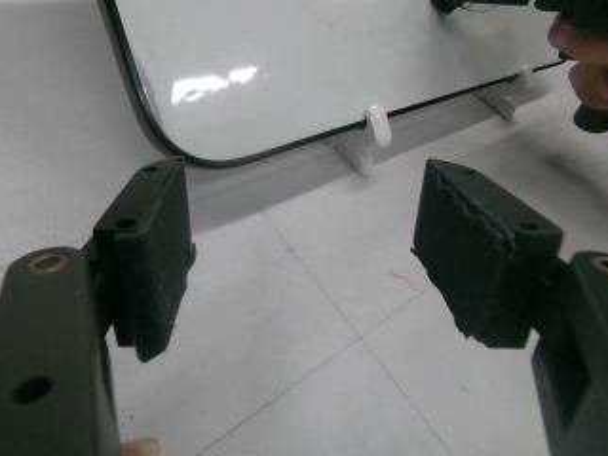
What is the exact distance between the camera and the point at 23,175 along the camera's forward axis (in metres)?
0.169

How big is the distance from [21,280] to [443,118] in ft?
0.965

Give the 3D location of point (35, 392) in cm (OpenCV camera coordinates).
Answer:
(-3.6, 2.2, 5.2)

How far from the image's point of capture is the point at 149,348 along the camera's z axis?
8.4 cm

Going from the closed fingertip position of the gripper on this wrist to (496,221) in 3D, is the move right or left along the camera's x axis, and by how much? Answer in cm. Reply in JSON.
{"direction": "right", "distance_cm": 4.0}

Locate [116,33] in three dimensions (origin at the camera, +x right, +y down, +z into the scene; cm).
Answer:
(-6.6, -6.8, 14.0)

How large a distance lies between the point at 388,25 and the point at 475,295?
186 mm

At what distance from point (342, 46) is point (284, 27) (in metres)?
0.036

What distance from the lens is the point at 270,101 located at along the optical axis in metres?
0.181

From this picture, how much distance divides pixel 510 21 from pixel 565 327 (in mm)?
305

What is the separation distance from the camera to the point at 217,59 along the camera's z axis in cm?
16.5

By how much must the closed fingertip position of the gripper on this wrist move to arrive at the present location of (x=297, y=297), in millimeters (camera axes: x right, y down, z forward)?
(-1, 34, 69)

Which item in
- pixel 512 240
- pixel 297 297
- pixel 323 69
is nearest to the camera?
pixel 512 240

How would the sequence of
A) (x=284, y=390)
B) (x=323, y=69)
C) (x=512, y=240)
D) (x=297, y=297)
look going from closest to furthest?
(x=512, y=240), (x=284, y=390), (x=297, y=297), (x=323, y=69)

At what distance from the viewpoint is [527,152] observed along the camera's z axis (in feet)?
1.028

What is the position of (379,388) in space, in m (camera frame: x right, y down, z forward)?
(0.029, 0.063, 0.163)

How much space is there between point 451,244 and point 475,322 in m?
0.018

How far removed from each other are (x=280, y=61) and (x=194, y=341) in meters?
0.125

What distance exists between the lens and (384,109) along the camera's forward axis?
0.225m

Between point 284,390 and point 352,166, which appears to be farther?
point 352,166

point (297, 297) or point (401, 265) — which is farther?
point (401, 265)

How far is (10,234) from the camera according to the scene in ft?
0.500

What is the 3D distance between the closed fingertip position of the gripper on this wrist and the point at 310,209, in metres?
0.102

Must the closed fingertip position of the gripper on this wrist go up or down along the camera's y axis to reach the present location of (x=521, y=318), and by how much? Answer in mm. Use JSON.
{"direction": "down", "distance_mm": 23}

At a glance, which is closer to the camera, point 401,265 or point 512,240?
point 512,240

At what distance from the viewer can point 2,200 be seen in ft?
0.524

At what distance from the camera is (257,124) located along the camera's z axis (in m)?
0.177
